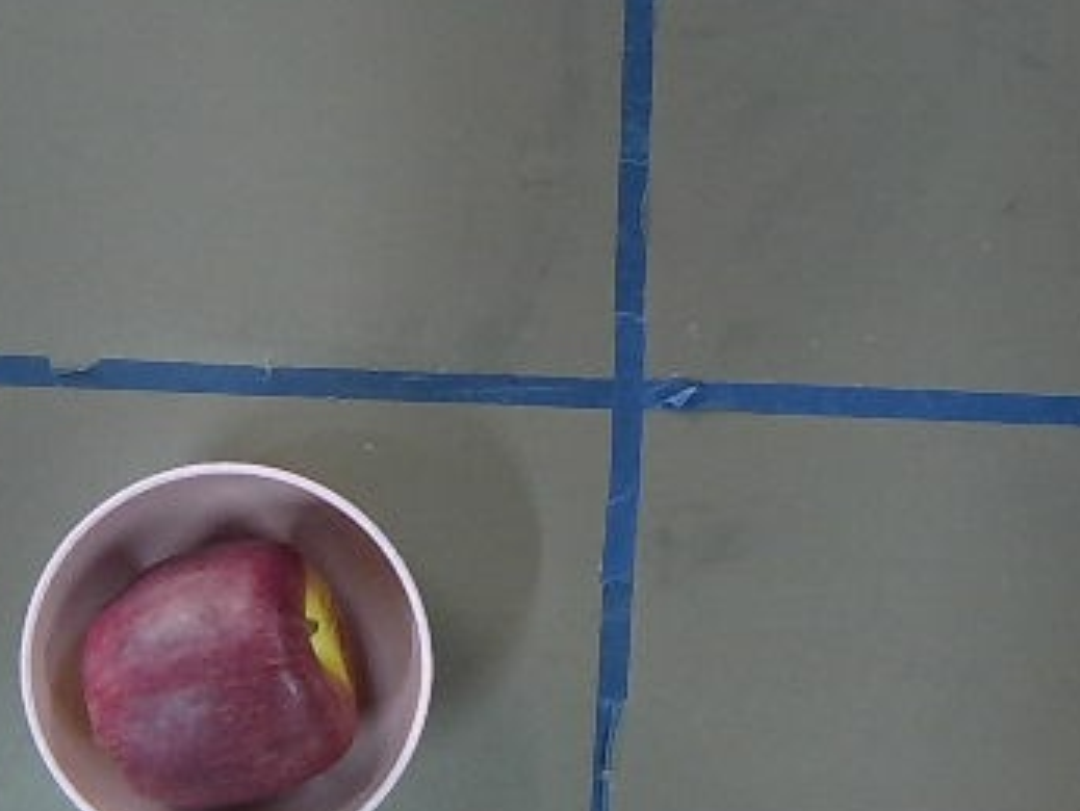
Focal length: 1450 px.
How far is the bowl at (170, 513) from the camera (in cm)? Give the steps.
Physical size ≈ 11.9 cm
Opposite edges: (20, 674), (428, 651)
Size in pixels = √((428 - 20)² + (674 - 651)²) = 409 px
Depth = focal length × physical size / size in pixels = 1450 × 11.9 / 409 = 42.2 cm
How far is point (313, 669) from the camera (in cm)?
41.6
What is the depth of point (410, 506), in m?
0.48
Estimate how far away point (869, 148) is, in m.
0.47
